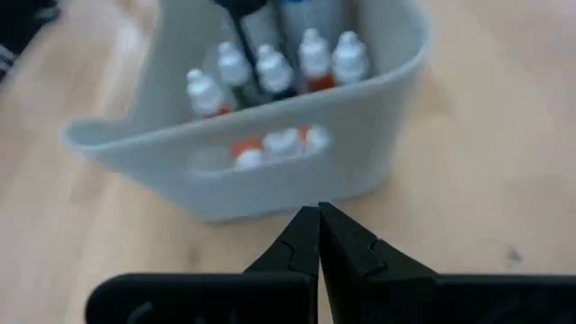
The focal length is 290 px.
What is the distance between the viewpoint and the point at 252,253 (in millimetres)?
158

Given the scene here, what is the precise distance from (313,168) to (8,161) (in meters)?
0.308

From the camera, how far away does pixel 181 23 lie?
0.736 ft

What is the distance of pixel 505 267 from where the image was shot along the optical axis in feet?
0.408

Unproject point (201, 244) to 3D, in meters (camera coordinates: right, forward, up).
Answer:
(-0.051, 0.169, -0.047)

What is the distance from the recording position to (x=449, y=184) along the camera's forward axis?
152 mm

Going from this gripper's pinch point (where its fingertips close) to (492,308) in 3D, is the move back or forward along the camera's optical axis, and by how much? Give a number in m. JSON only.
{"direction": "back", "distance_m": 0.073}

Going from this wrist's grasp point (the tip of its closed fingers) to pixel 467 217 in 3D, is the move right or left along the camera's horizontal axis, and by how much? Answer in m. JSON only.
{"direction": "right", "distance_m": 0.076}

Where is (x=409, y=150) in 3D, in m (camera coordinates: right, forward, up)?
(0.070, 0.169, 0.007)

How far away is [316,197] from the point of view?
153mm

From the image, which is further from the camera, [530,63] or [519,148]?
[530,63]

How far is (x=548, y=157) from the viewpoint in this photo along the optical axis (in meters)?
0.146

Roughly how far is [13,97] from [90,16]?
17.5 centimetres

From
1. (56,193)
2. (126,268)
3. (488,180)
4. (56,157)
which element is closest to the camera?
(488,180)

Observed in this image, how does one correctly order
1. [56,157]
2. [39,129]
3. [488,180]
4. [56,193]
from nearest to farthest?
[488,180] < [56,193] < [56,157] < [39,129]

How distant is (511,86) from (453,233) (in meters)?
0.106

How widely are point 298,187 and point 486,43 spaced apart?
174 mm

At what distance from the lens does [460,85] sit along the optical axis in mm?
187

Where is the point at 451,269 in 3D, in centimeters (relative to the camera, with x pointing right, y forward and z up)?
(7.2, 12.9, -4.7)

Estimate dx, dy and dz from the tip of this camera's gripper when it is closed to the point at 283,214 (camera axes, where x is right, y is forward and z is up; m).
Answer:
(-0.014, 0.058, -0.011)

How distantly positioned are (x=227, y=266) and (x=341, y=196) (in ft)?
0.238

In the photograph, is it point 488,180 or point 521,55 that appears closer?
point 488,180

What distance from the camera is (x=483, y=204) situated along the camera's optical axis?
0.464 feet

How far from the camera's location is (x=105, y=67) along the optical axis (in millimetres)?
331

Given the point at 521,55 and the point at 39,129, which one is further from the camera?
the point at 39,129

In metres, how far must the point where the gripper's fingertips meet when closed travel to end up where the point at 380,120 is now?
0.042
